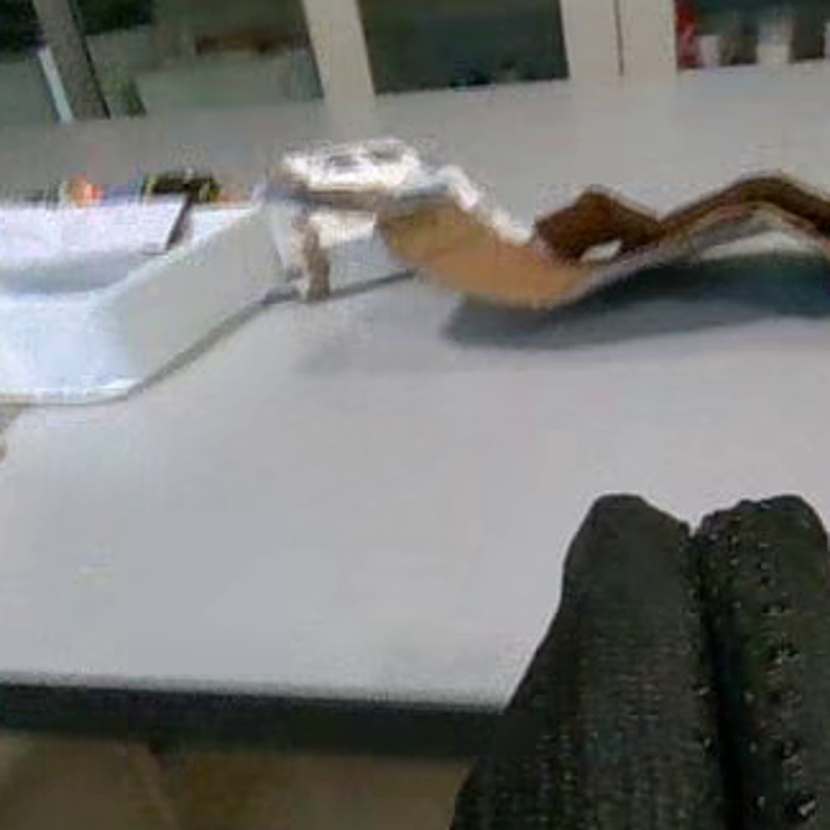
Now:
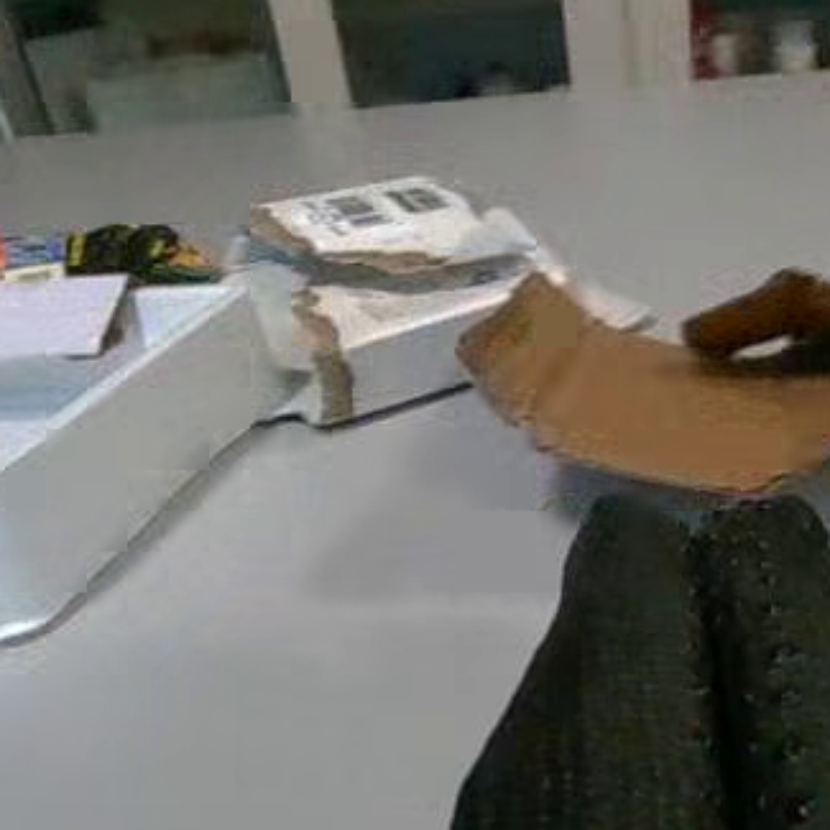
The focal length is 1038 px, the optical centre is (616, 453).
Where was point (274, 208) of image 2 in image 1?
[286, 158]
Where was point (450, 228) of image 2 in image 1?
[399, 172]
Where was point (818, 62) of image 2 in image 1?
[793, 57]
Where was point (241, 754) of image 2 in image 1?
[243, 441]
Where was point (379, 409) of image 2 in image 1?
[348, 286]
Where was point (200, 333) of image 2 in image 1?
[232, 236]
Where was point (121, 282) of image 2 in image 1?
[179, 207]
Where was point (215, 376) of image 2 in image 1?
[239, 263]
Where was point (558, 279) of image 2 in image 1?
[467, 204]
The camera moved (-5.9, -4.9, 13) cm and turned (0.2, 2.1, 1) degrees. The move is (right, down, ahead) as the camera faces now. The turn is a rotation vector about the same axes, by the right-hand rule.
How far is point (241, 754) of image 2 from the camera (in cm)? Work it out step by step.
Match in image 1: (243, 441)
Lens distortion: small
Corrected for the turn = (243, 441) rotated by (-0.2, -2.1, -1) degrees = (199, 451)
Parallax in y = 451 - 754 = -303 px
Pixels from centre = 451 - 453 = -2 px
Depth = (focal length × move down - pixels from centre × move ahead) / parallax = (1038 × (-4.9) - (-2) × 13) / (-303) = (-5086.2 - (-26)) / (-303) = -5060.2 / (-303) = 16.7 cm
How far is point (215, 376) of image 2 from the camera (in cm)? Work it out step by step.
Match in image 1: (239, 263)
Lens distortion: small
Corrected for the turn = (239, 263) rotated by (-0.2, -2.1, -1) degrees = (192, 271)
Parallax in y = 271 - 376 = -105 px
Pixels from centre = 271 - 453 = -182 px
Depth = (focal length × move down - pixels from centre × move ahead) / parallax = (1038 × (-4.9) - (-182) × 13) / (-105) = (-5086.2 - (-2366)) / (-105) = -2720.2 / (-105) = 25.9 cm
